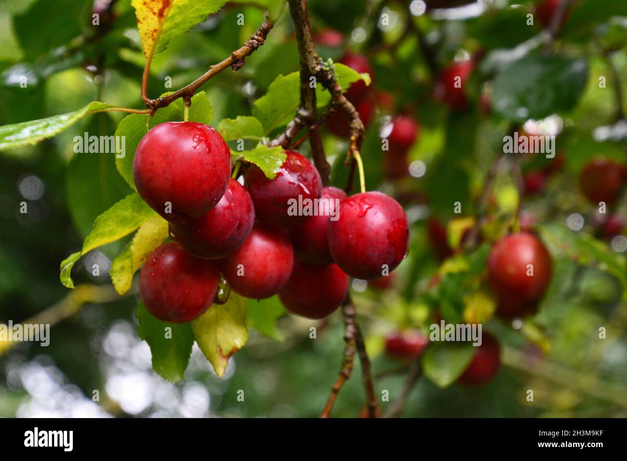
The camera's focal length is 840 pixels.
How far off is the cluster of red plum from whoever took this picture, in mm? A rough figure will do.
283 mm

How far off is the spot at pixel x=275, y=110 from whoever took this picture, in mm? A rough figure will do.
300 mm

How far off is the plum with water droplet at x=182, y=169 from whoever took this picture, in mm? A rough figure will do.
245 mm

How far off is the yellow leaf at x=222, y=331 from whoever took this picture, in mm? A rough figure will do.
296 mm

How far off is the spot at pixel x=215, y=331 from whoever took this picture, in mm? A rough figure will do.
296 mm

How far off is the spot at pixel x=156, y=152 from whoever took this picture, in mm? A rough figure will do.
246 mm

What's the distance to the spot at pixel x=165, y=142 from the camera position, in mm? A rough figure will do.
246 mm

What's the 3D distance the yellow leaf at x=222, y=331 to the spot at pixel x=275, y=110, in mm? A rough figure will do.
81 mm

